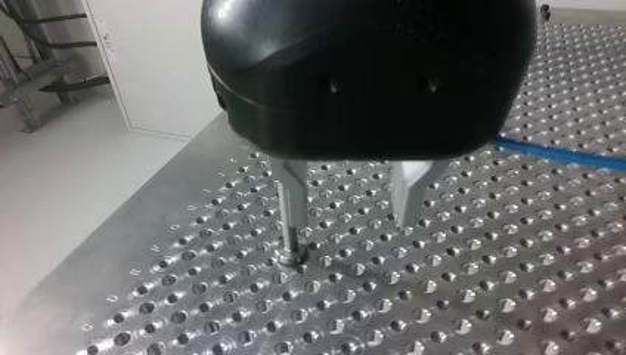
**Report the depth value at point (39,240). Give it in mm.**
1341mm

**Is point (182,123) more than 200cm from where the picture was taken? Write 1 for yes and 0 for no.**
0

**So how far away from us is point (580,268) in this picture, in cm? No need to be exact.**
26cm

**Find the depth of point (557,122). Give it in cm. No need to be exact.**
38cm

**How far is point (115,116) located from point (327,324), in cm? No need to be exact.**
191cm

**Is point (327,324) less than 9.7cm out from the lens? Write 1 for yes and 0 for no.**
0

